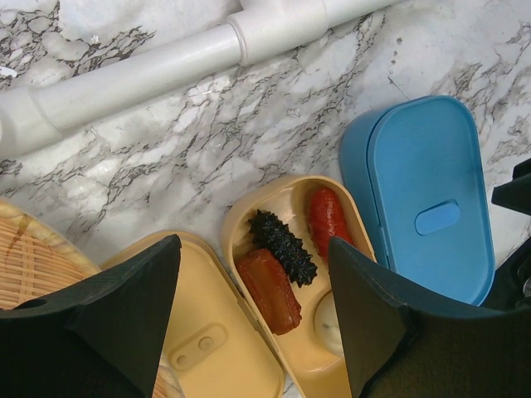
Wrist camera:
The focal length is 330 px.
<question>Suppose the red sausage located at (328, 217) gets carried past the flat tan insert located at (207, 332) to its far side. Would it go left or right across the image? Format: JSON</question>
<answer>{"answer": "left"}</answer>
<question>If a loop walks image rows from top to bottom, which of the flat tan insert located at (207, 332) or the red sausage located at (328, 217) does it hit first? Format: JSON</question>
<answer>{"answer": "the red sausage"}</answer>
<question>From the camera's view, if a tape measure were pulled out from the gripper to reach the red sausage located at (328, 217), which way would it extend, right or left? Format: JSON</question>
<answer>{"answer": "right"}</answer>
